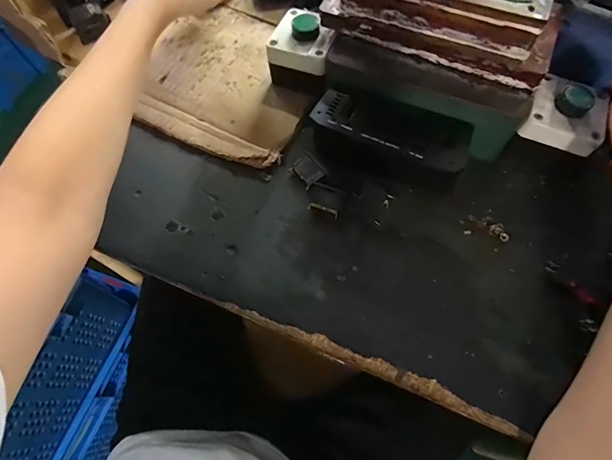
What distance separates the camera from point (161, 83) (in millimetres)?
427

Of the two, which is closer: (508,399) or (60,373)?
(508,399)

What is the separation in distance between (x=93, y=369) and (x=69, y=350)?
0.095m

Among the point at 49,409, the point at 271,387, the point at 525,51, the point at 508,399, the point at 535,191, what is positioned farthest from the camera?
the point at 49,409

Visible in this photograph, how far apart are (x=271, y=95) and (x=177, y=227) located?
0.185 metres

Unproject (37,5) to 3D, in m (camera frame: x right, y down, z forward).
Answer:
(-0.332, -0.278, 0.461)

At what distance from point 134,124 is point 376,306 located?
306 mm

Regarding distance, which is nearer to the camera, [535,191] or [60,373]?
[535,191]

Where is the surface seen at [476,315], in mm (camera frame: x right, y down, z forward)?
(146, 73, 313)

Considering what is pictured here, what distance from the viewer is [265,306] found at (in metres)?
0.321

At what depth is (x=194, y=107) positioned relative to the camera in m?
0.412

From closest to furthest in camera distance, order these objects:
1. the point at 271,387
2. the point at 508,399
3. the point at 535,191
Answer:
the point at 508,399 → the point at 535,191 → the point at 271,387

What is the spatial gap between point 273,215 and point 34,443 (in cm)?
59.3

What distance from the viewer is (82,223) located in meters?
0.258

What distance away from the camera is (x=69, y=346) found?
612mm

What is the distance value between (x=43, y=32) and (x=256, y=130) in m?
0.253

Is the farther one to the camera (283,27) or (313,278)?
(283,27)

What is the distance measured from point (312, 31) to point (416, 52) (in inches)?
4.35

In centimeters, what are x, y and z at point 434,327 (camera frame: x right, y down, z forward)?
(10.9, 8.3, 31.2)

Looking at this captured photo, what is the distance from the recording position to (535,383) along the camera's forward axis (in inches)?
11.30

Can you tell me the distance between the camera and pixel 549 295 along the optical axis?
0.315 metres

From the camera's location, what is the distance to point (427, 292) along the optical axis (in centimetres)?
32.4

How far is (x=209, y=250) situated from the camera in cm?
34.5
